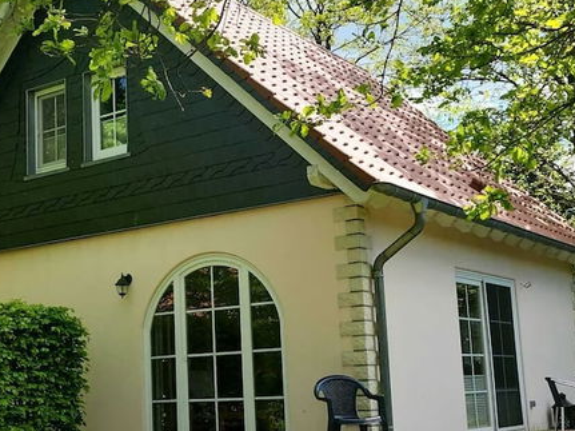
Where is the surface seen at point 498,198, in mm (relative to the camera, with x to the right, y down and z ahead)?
(1514, -123, 6357)

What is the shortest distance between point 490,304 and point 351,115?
3.03 m

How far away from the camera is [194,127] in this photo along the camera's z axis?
9.71 meters

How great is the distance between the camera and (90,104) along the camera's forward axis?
1092 centimetres

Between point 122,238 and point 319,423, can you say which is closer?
point 319,423

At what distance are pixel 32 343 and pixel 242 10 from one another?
6515mm

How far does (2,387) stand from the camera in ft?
27.3

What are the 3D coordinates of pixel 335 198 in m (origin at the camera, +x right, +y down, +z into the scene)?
(0.47, -0.17, 8.62)

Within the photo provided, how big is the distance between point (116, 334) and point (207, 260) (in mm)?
1556

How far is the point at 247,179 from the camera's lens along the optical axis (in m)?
9.23

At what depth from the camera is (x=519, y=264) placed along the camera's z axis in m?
12.1

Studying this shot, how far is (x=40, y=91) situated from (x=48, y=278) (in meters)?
2.62

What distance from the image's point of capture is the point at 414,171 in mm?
9473

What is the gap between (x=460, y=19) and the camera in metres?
8.37

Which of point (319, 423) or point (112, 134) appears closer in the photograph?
point (319, 423)

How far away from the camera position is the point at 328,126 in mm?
8977

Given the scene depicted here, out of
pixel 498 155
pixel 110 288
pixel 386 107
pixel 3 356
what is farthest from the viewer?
pixel 386 107

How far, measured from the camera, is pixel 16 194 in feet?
36.6

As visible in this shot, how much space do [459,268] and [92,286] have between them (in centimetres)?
443

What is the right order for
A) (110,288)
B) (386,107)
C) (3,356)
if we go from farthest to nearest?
(386,107) → (110,288) → (3,356)

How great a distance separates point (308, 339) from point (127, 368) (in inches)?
97.9

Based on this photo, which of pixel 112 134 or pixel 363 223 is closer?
pixel 363 223

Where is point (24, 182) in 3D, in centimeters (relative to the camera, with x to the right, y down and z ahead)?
(-349, -45, 1111)
